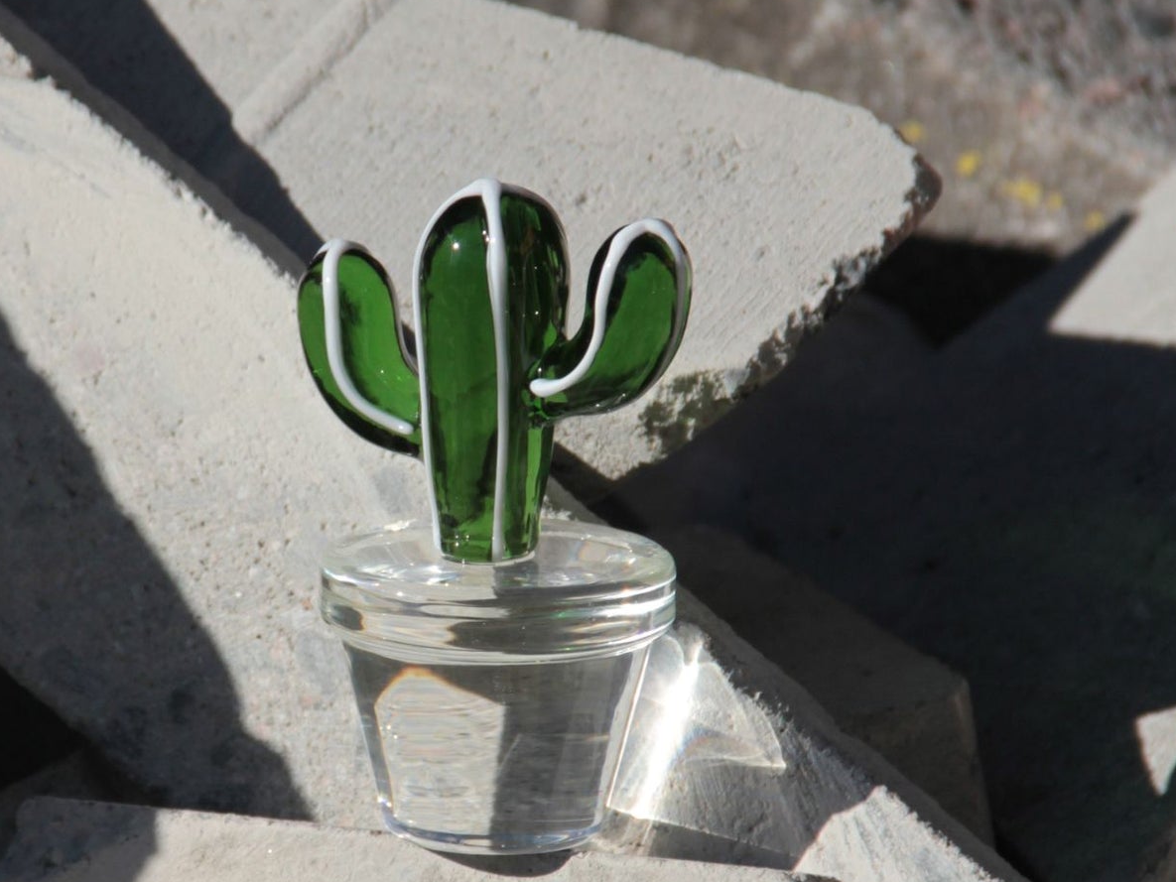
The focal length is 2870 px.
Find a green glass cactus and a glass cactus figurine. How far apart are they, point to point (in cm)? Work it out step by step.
Green glass cactus: at (492, 351), depth ≈ 47.6 cm
Glass cactus figurine: at (482, 566), depth ≈ 49.6 cm
Difference in the image plane ≈ 3.8 cm
Depth difference = 49.6 - 47.6 = 2.0 cm
Straight-line distance = √(difference in the image plane² + depth difference²) = √(3.8² + 2.0²) = 4.3 cm
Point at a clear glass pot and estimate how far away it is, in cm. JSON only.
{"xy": [496, 679], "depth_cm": 49.1}
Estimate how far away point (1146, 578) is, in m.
0.624
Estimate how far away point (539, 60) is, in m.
0.617
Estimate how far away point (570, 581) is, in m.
0.493
